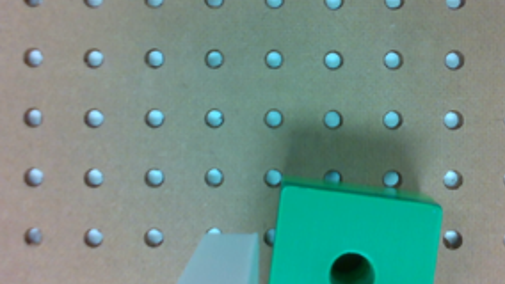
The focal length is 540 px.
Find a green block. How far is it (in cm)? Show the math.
Pixel: (356, 247)
Edge pixels: (274, 249), (434, 267)
Size in the image = sqrt((434 - 274)^2 + (267 - 249)^2) = 161 px
Actual size ≈ 5.9 cm
Depth = focal length * actual size / size in the image = 540 * 5.9 / 161 = 19.8 cm
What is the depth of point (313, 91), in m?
0.230
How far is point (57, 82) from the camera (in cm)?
23.0
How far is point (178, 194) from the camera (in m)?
0.231
